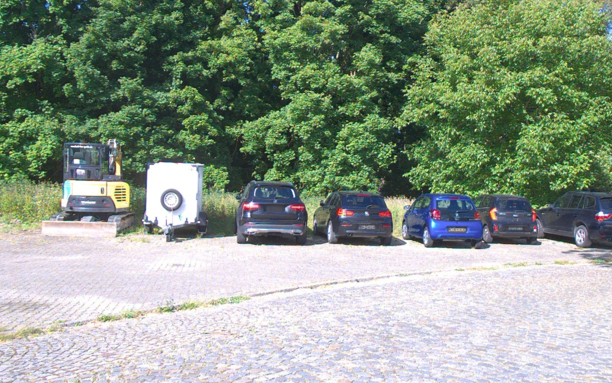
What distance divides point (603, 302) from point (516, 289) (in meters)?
1.41

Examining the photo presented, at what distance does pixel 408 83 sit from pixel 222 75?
983 centimetres

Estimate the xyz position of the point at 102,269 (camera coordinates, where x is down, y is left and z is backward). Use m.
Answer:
(1.37, 3.75, -11.64)

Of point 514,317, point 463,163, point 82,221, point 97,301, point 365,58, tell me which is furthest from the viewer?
point 365,58

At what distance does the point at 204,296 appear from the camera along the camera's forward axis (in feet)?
29.1

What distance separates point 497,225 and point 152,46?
20.8 metres

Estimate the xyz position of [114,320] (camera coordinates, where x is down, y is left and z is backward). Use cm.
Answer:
(145, 227, -747)

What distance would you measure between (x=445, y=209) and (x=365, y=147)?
41.6 ft

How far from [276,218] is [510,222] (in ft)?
24.4

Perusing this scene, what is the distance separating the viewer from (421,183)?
3675 centimetres

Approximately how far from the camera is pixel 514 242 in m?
19.5

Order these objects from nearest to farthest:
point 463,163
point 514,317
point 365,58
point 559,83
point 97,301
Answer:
point 514,317 → point 97,301 → point 559,83 → point 463,163 → point 365,58

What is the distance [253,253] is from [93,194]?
6325 millimetres

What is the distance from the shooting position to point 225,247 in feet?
51.0

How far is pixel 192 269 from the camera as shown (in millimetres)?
12061

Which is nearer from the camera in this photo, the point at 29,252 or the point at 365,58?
the point at 29,252

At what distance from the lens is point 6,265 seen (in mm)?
12130

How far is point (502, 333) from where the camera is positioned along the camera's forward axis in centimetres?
687

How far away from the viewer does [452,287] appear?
33.1ft

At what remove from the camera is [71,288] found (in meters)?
9.57

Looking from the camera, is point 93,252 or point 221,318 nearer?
point 221,318

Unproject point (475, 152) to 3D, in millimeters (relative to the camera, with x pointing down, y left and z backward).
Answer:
(-1610, -7416, -26810)

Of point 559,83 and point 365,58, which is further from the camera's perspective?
point 365,58
